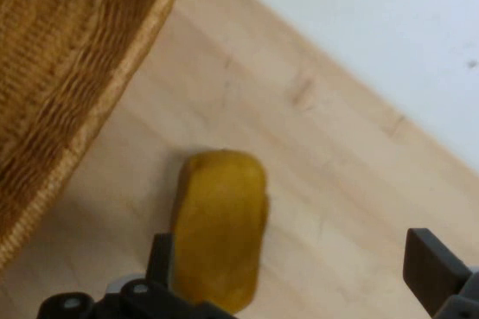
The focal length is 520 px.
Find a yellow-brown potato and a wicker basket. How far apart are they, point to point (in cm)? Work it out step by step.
Yellow-brown potato: at (220, 212), depth ≈ 27.6 cm
Wicker basket: at (51, 50), depth ≈ 31.9 cm
Difference in the image plane ≈ 14.0 cm
Depth difference = 31.9 - 27.6 = 4.3 cm
Distance = √(difference in the image plane² + depth difference²) = √(14.0² + 4.3²) = 14.6 cm
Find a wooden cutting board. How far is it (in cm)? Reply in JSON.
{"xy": [228, 79], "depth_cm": 34.6}
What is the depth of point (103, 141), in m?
0.322
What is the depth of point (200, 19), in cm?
35.1
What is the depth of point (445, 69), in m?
0.375
